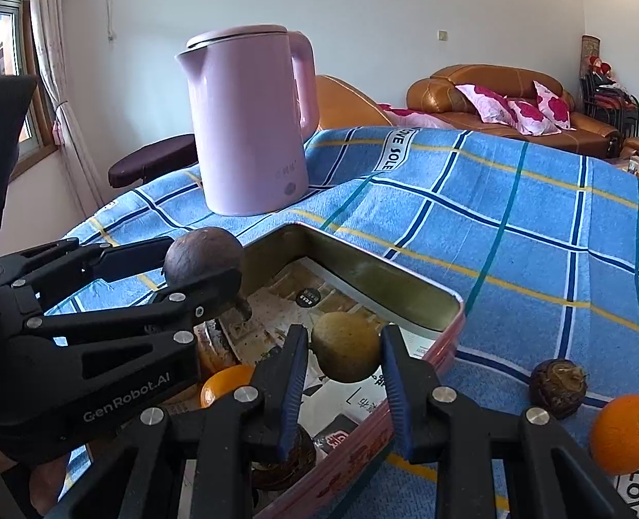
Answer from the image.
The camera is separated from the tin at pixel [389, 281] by 7.6 inches.
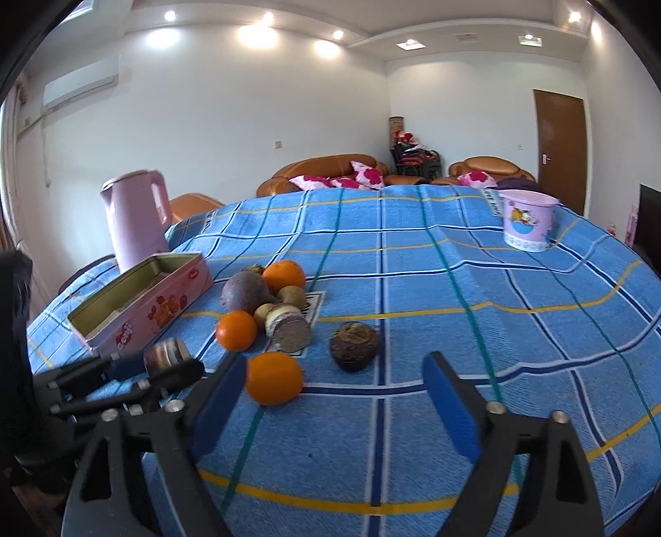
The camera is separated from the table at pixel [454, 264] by 10.8 inches.
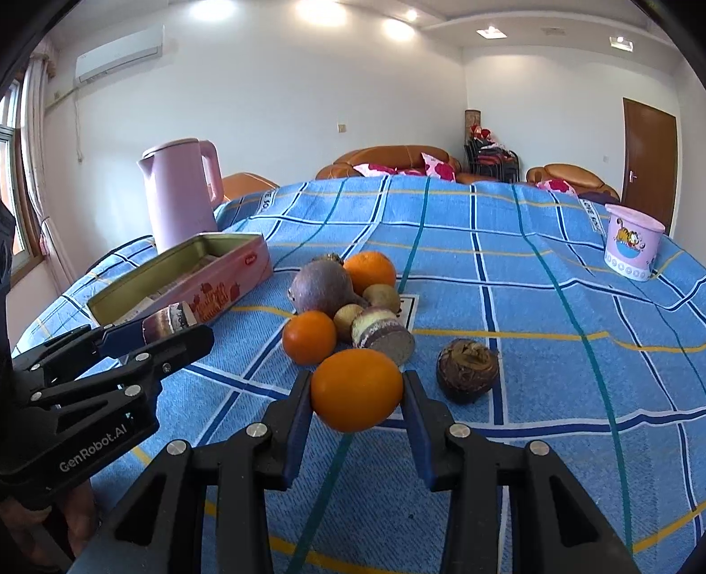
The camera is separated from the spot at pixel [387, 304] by 7.9 inches.
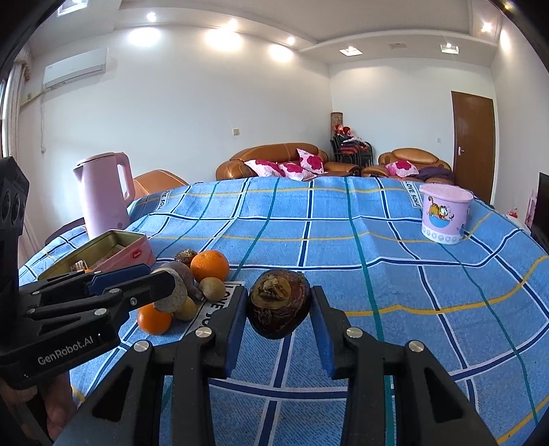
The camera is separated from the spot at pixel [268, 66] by 109.1 inches.
